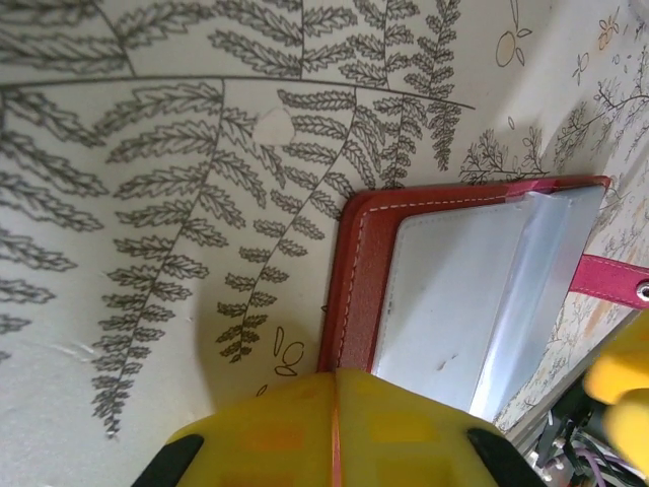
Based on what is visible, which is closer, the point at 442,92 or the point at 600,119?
the point at 442,92

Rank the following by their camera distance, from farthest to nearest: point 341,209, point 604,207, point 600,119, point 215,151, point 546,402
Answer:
point 546,402
point 604,207
point 600,119
point 341,209
point 215,151

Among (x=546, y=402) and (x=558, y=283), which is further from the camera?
(x=546, y=402)

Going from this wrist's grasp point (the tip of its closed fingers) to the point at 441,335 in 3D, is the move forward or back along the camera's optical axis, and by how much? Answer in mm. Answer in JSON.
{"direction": "forward", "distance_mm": 20}

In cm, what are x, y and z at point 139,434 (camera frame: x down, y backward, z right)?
(3.2, -6.6, -3.2)

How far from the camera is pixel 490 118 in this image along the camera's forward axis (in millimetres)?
102

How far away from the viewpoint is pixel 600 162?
0.580ft

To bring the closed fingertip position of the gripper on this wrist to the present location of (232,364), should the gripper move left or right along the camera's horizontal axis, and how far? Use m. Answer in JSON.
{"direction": "left", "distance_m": 0.020}

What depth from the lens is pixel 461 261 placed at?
0.349 feet

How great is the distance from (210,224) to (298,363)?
1.62 inches

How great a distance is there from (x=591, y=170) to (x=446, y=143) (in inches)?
4.68

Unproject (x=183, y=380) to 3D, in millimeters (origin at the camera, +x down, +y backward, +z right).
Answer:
(24, -68, -25)

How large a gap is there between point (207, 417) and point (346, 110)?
6.0 centimetres

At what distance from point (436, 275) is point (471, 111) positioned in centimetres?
4.1

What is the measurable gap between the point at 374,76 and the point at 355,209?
25mm

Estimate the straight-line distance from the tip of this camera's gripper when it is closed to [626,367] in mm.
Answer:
74

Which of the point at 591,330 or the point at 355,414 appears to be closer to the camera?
the point at 355,414

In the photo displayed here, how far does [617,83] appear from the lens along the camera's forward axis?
0.15 m

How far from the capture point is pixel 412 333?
0.338 ft

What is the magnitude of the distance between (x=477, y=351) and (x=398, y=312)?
0.06 m

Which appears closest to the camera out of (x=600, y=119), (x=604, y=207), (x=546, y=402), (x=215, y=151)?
(x=215, y=151)

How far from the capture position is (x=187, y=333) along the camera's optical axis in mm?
65

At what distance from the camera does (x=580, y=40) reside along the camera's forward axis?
119 millimetres

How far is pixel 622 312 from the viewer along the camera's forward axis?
0.41m

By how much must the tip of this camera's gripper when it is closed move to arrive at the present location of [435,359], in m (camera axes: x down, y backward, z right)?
(0.000, -0.023, 0.030)

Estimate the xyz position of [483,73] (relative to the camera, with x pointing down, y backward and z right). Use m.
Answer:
(-0.040, -0.093, 0.037)

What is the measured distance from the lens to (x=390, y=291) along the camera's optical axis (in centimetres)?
9.1
